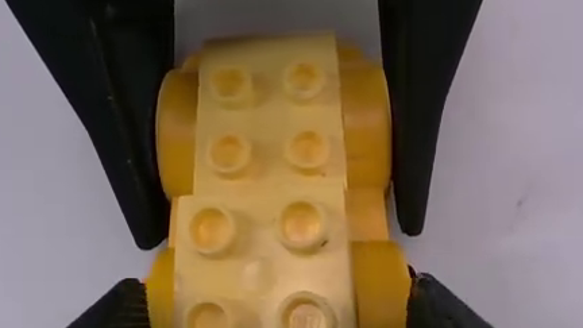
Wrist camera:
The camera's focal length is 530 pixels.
> Rotate this image 180 degrees: would the rounded block at pixel 302,226 then appear higher than the rounded yellow brick at pixel 308,320?
no
> Scanning upward from the bottom edge of the image, which of the rounded yellow brick at pixel 308,320 or the rounded block at pixel 302,226 do you hit first?
the rounded yellow brick
